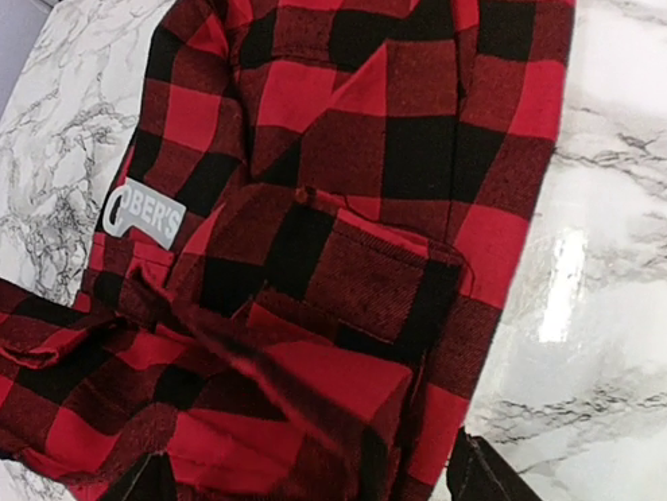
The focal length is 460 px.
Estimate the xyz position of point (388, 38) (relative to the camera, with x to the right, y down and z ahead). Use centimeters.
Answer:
(2.8, -10.3, 21.1)

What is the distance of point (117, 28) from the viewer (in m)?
0.388

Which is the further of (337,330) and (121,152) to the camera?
(121,152)

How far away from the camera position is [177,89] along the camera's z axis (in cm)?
26.2

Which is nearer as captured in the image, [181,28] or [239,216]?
[239,216]

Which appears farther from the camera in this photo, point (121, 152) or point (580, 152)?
point (121, 152)

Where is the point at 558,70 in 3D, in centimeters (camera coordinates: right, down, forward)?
(10.2, -7.9, 18.2)

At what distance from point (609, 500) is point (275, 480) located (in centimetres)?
13.2

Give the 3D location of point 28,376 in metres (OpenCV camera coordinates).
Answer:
(-0.146, 0.062, 0.185)

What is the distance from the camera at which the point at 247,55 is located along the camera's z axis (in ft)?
0.871

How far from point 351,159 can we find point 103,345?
0.508 feet

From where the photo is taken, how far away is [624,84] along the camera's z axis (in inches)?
6.94

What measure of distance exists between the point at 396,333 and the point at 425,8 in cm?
15.3

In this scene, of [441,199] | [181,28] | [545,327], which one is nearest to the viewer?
[545,327]

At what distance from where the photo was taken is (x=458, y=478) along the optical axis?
0.091 metres

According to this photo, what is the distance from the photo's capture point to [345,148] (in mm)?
211

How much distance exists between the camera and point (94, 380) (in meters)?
0.194

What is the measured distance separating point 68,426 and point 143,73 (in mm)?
283

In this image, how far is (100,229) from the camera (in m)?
0.297

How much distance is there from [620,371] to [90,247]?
0.337 metres

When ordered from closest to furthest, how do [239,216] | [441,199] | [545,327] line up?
1. [545,327]
2. [441,199]
3. [239,216]

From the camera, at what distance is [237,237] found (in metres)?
0.215

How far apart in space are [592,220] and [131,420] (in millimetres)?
216
